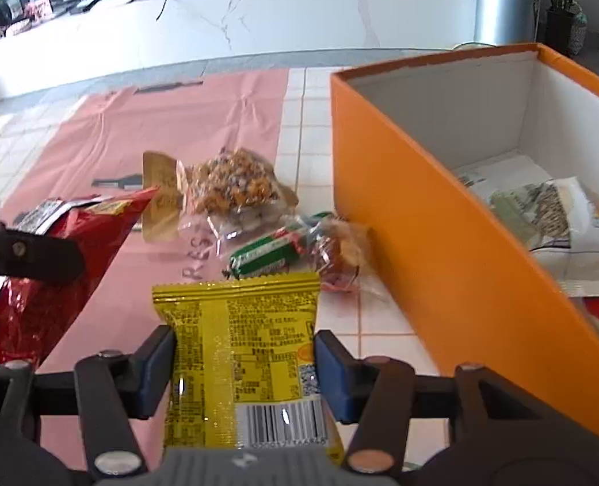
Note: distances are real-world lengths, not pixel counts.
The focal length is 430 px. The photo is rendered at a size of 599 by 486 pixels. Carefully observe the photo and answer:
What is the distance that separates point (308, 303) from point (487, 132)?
0.297m

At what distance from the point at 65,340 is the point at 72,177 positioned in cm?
20.8

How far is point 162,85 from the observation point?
53.4 centimetres

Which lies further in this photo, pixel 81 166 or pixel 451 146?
pixel 81 166

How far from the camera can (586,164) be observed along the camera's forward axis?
1.019 feet

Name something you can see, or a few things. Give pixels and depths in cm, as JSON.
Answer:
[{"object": "orange box", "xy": [425, 263], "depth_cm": 22.4}]

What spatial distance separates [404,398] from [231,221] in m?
0.249

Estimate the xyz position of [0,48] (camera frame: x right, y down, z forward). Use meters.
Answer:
(-1.368, -0.923, 1.507)

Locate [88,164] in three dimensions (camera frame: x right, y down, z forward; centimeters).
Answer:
(-22.3, -8.4, 41.5)

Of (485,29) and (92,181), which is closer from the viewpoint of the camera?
(92,181)

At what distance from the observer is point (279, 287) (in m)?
0.138

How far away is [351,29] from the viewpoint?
61.34 inches

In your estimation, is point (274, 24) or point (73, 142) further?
point (274, 24)

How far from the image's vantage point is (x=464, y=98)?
316mm

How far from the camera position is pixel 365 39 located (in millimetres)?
1584

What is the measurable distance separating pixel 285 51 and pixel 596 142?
1539 millimetres

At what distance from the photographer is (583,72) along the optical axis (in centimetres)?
27.5

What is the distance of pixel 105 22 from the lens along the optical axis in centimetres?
149.1
